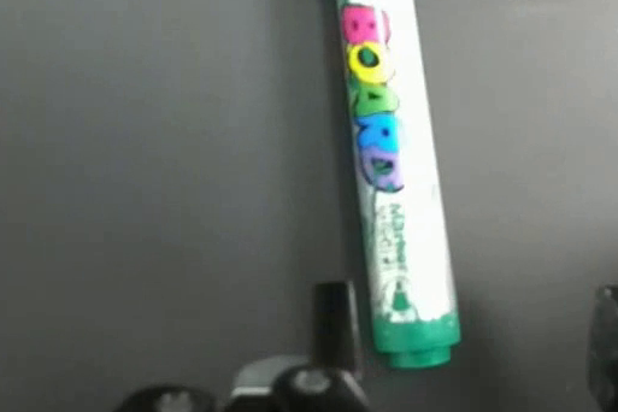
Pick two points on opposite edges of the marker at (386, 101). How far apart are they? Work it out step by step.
Real span ≈ 1.8 cm
Opposite edges: (348, 106), (427, 97)
Apparent span = √((427 − 348)² + (106 − 97)²) = 80 px
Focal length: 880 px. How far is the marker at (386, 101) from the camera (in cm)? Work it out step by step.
Distance = focal length × real span / apparent span = 880 × 1.8 / 80 = 19.8 cm
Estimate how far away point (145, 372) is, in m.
0.206
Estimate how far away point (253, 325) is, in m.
0.208
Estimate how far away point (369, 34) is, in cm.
19.5
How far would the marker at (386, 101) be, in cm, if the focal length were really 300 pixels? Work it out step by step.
Distance = focal length × real span / apparent span = 300 × 1.8 / 80 = 6.8 cm
